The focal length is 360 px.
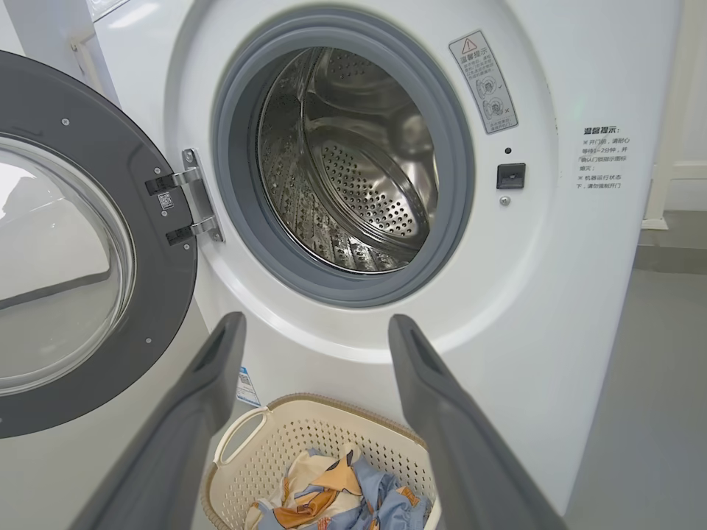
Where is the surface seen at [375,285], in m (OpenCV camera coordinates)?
(0.025, 0.026, 0.460)

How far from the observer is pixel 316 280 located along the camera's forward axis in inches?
19.96

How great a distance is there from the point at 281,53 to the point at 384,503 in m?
0.52

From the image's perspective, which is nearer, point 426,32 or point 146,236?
point 426,32

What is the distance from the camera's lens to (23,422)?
0.41 metres

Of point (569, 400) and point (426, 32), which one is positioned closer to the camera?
point (426, 32)

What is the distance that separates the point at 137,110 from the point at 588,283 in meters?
0.55

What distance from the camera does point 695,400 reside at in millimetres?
640

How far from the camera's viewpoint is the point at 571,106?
0.27m

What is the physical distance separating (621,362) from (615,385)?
6.7 centimetres

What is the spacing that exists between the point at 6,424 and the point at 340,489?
436mm

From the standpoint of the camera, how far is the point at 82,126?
36.8 cm

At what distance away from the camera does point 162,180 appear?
1.459ft

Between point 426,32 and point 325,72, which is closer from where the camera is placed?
point 426,32

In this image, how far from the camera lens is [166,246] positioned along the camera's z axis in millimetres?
468

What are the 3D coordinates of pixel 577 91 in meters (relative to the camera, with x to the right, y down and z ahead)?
(0.154, -0.120, 0.268)

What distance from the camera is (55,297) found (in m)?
0.39

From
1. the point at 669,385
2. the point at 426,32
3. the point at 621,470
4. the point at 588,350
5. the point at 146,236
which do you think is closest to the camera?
the point at 426,32

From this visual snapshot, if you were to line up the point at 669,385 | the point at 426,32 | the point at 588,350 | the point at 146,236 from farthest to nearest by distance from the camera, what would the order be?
the point at 669,385, the point at 146,236, the point at 588,350, the point at 426,32

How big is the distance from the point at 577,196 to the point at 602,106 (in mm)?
65

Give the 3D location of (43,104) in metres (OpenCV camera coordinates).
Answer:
(-0.331, -0.174, 0.341)

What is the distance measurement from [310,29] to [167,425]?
36.5cm

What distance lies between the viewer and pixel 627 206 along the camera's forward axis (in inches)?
11.42
